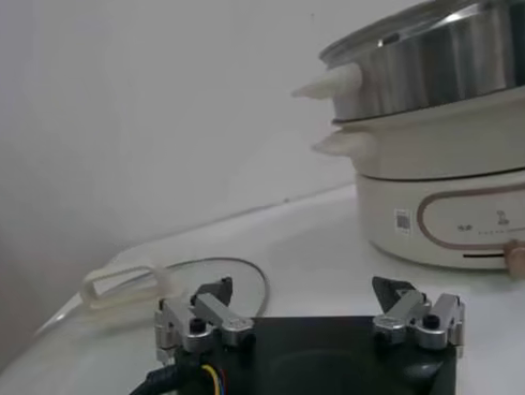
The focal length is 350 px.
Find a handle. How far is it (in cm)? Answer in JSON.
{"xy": [96, 301], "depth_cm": 38.5}
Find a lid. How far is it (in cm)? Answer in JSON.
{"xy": [90, 354], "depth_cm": 34.9}
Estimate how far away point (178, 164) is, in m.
0.681
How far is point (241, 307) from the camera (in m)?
0.360
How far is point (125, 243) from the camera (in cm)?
70.6
